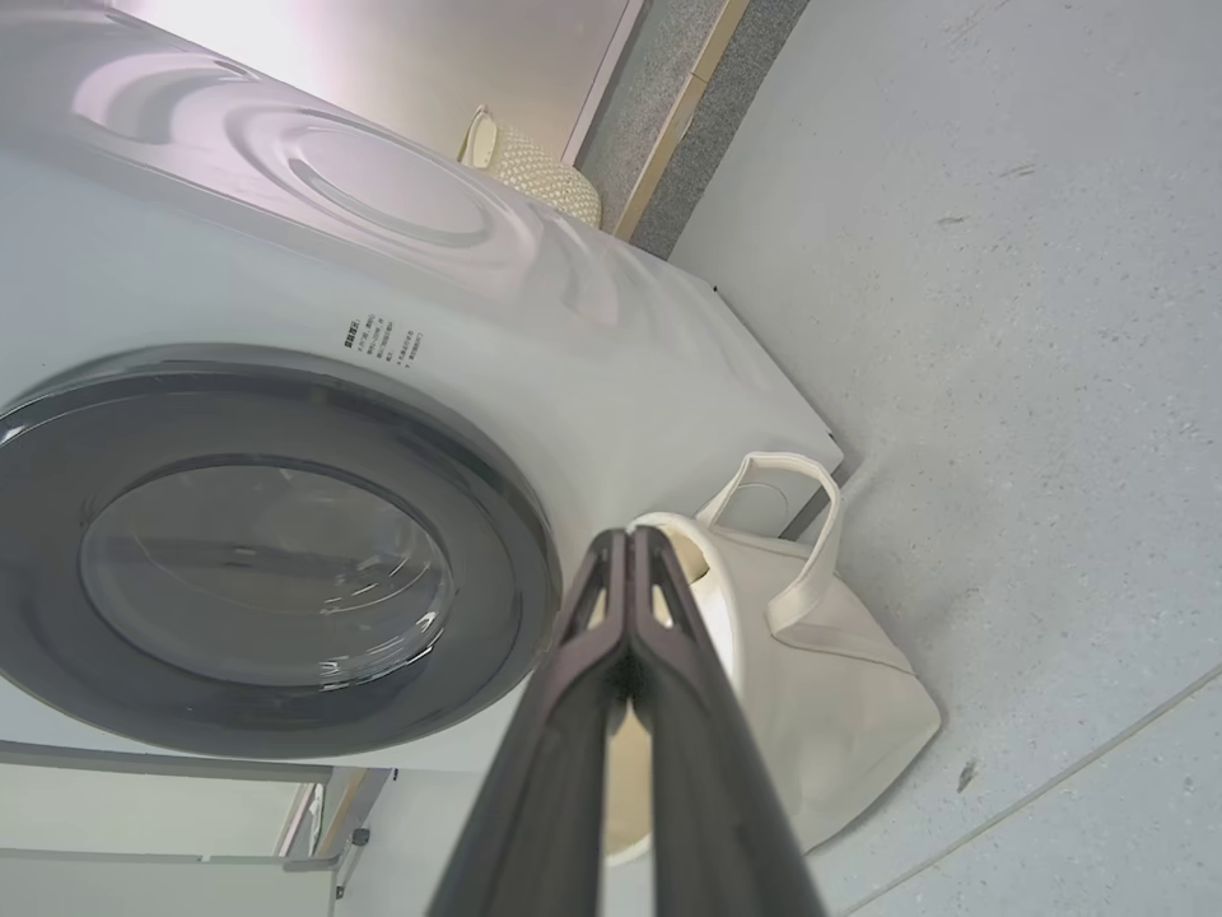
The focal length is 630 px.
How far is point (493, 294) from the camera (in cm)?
46.8
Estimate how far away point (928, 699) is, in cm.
49.0
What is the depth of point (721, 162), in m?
1.046
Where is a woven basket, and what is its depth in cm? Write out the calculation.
Position in the image: (533, 166)
Edges: (466, 131), (600, 197)
Apparent size = sqrt((600 - 466)^2 + (197 - 131)^2) = 149 px
Actual size ≈ 24.5 cm
Distance = focal length * actual size / apparent size = 630 * 24.5 / 149 = 103.6 cm
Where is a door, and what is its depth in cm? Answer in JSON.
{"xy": [251, 573], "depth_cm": 57.4}
